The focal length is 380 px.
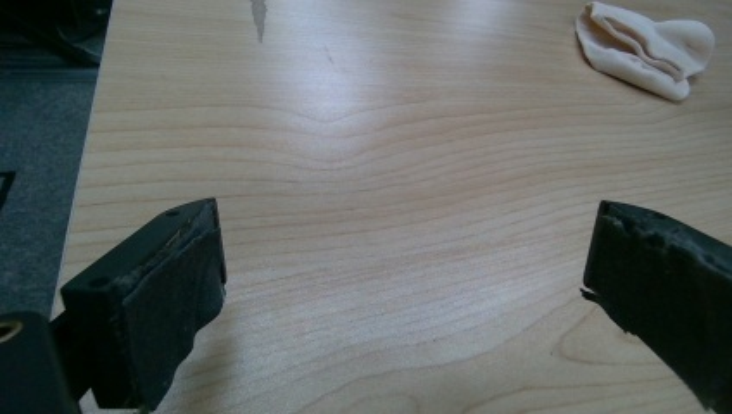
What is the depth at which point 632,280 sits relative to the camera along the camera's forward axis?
76 millimetres

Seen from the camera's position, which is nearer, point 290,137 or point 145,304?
point 145,304

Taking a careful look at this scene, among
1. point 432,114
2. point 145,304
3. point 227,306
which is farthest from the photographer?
point 432,114

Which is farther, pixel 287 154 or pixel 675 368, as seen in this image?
pixel 287 154

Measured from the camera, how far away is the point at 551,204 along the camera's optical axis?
167 millimetres

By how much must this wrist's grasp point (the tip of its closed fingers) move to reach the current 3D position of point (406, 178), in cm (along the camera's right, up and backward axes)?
(0.7, 1.4, -4.6)

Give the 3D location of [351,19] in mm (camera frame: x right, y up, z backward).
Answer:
(-9, 117, -234)

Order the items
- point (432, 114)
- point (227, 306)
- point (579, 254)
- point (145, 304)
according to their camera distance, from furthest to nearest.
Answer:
1. point (432, 114)
2. point (579, 254)
3. point (227, 306)
4. point (145, 304)

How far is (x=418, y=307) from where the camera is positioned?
0.401 feet

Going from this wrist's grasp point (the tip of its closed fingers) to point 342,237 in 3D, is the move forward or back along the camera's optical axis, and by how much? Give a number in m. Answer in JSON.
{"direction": "forward", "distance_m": 0.022}

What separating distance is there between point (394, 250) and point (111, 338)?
0.09 meters

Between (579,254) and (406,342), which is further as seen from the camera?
(579,254)

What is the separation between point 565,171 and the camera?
0.18 m

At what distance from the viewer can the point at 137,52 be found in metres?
0.17

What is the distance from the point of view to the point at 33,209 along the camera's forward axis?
0.72 meters

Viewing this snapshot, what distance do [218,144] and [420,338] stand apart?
0.343 feet

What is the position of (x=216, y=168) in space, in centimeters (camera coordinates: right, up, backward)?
(-5.6, 1.5, -14.0)

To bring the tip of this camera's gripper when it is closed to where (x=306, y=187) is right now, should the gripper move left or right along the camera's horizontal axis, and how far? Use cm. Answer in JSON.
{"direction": "left", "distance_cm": 3.3}

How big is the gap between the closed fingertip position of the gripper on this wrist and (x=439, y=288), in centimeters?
3.4

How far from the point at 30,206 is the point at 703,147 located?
39.08 inches

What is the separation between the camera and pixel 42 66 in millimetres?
951

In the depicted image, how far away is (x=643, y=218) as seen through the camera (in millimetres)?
76

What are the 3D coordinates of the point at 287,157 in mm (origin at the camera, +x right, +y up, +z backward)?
(-32, 20, -151)

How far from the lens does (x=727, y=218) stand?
189mm

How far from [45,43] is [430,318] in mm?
1229

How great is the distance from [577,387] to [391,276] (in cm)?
6.7

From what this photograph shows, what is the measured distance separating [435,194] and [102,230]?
119 mm
